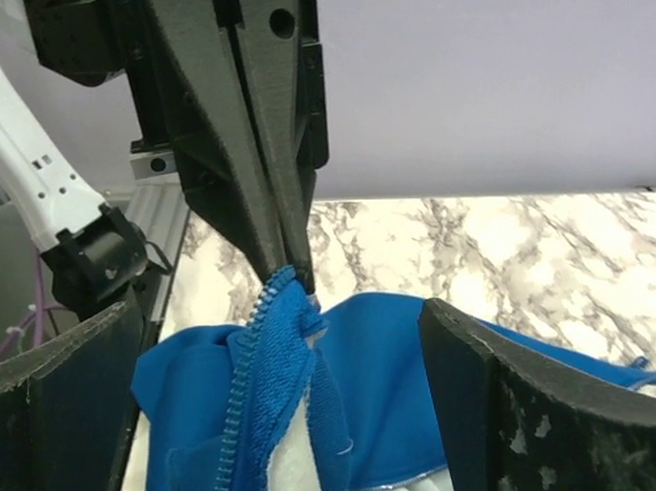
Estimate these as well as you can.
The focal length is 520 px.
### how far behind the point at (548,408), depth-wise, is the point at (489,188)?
About 73.2 cm

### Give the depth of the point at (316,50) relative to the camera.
About 18.2 cm

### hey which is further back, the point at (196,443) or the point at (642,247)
The point at (642,247)

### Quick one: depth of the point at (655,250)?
About 66.5 cm

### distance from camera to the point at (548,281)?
About 62.1 cm

